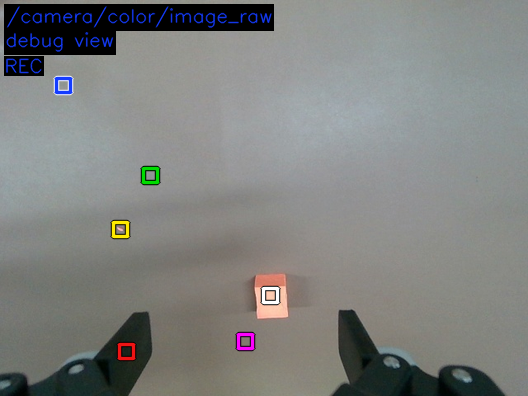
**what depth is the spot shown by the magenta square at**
roughly 67.4 centimetres

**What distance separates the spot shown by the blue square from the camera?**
roughly 60.9 centimetres

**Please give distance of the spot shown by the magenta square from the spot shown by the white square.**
roughly 16.1 centimetres

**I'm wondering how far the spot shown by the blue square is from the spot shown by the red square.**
roughly 65.3 centimetres

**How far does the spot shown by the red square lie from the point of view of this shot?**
roughly 12.3 centimetres

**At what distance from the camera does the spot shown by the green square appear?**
roughly 62.8 centimetres

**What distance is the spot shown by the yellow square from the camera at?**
roughly 64.9 centimetres

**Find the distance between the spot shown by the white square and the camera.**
roughly 58.8 centimetres

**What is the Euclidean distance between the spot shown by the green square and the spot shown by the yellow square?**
roughly 12.9 centimetres

